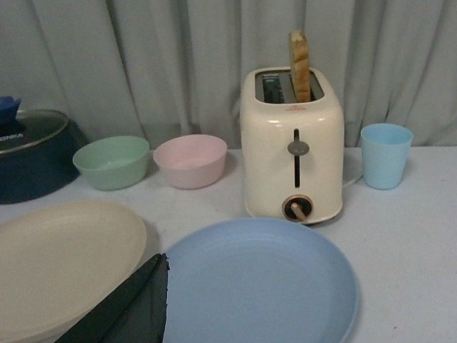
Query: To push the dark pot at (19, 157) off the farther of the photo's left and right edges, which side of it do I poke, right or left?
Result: left
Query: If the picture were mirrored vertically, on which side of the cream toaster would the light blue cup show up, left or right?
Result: right
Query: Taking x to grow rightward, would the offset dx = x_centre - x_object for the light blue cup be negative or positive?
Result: negative
